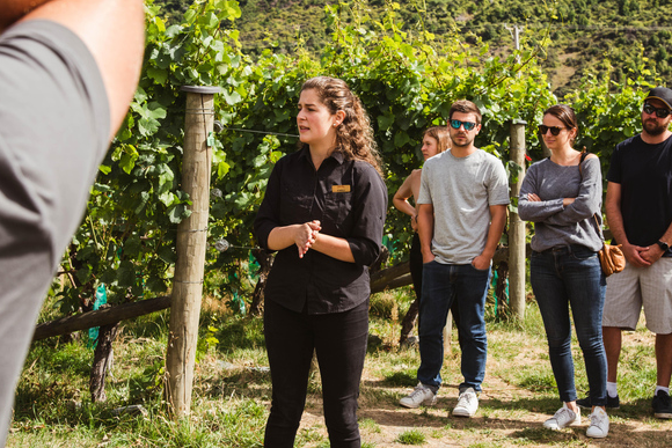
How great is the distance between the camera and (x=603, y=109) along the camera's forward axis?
30.7 ft

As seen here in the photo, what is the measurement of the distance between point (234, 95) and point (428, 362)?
2.42 meters

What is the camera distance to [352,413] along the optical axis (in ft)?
10.6

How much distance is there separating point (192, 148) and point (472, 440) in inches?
101

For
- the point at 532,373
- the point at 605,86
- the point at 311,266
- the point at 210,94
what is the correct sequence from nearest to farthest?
1. the point at 311,266
2. the point at 210,94
3. the point at 532,373
4. the point at 605,86

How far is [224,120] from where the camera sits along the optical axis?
523 centimetres

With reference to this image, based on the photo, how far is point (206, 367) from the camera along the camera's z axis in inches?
225

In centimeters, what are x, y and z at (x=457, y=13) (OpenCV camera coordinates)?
(630, -1098, 3685)

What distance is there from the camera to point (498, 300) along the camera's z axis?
796 centimetres

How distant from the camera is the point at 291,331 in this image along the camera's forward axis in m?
3.24

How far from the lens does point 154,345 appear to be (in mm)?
6178

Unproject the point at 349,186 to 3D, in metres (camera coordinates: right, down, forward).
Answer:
(0.06, -0.17, 3.30)

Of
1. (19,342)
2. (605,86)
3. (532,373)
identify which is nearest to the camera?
(19,342)

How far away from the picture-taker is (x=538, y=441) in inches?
183

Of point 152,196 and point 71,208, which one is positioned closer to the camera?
point 71,208

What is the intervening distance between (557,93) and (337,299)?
29972 millimetres

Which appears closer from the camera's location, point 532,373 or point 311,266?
point 311,266

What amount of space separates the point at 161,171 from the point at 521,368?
3610 mm

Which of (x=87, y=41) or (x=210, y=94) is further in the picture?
(x=210, y=94)

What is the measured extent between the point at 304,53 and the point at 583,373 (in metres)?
4.14

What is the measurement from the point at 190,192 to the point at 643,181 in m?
3.05

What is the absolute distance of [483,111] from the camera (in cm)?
674

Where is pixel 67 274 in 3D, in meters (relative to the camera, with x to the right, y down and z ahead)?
(-2.13, 0.40, 5.78)
